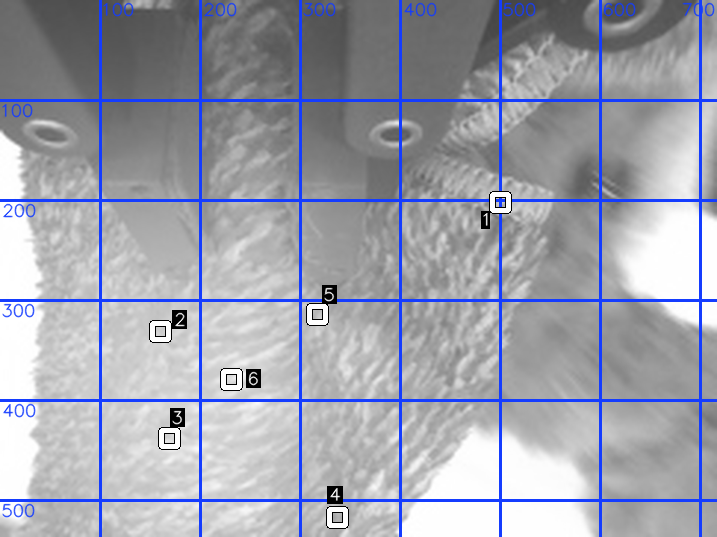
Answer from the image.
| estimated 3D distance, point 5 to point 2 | 0.025 m. |
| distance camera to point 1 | 0.097 m. |
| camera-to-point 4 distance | 0.100 m. |
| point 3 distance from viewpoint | 0.094 m. |
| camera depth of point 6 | 0.093 m. |
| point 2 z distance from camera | 0.099 m. |
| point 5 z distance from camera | 0.101 m. |
